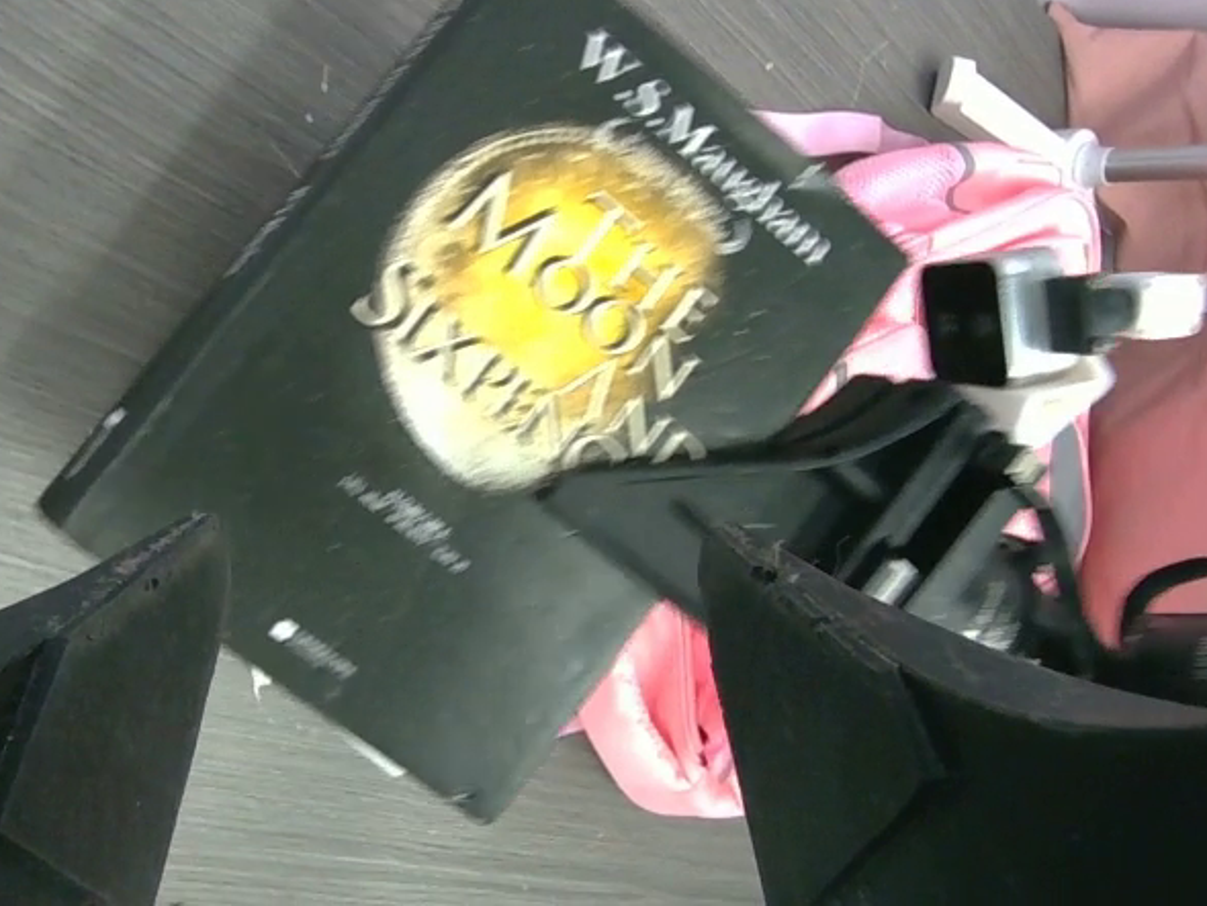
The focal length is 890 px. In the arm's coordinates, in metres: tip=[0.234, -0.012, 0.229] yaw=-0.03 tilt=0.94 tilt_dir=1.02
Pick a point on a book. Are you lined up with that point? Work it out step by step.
Book: pixel (557, 283)
Going straight down, the gripper lands at: (232, 451)
Gap right in the image ≈ 0.083 m
Gap up in the image ≈ 0.046 m
Image right, in the arm's axes = (cos(yaw), sin(yaw)) = (cos(-0.03), sin(-0.03)) = (1.000, -0.030)
Image up, in the arm's axes = (-sin(yaw), cos(yaw)) = (0.030, 1.000)
Move = gap right × image right + gap up × image up = 0.083 × (1.000, -0.030) + 0.046 × (0.030, 1.000) = (0.084, 0.044) m
Target = tip + move = (0.234, -0.012) + (0.084, 0.044) = (0.318, 0.032) m
Length of the move = √(0.084² + 0.044²) = 0.095 m
Lined up (within 0.02 m)? 0.095 ≥ 0.02, so no
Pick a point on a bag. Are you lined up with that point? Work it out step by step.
Bag: pixel (966, 201)
Going straight down, the gripper lands at: (232, 451)
Gap right in the image ≈ 0.413 m
Gap up in the image ≈ 0.102 m
Image right, in the arm's axes = (cos(yaw), sin(yaw)) = (cos(-0.03), sin(-0.03)) = (1.000, -0.030)
Image up, in the arm's axes = (-sin(yaw), cos(yaw)) = (0.030, 1.000)
Move = gap right × image right + gap up × image up = 0.413 × (1.000, -0.030) + 0.102 × (0.030, 1.000) = (0.416, 0.090) m
Target = tip + move = (0.234, -0.012) + (0.416, 0.090) = (0.650, 0.078) m
Length of the move = √(0.416² + 0.090²) = 0.426 m
Lined up (within 0.02 m)? 0.426 ≥ 0.02, so no
